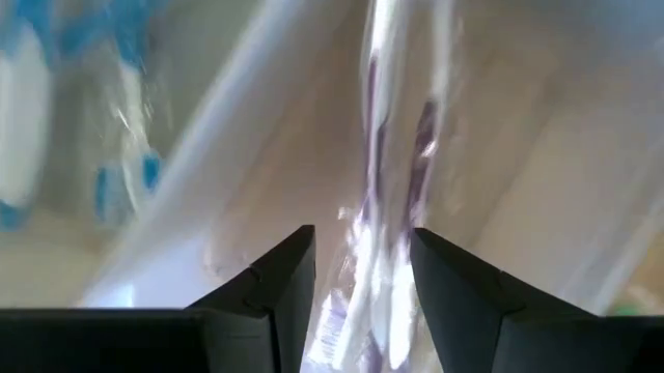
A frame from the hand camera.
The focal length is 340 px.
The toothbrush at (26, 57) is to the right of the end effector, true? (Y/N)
N
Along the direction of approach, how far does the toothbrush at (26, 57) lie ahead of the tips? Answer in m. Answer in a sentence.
The along-axis distance from the fingertips to the toothbrush at (26, 57) works out to 0.021 m.
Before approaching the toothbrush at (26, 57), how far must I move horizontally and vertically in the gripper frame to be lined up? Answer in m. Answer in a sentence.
The in-plane displacement from the gripper axis to the toothbrush at (26, 57) amounts to 0.111 m left and 0.059 m up.
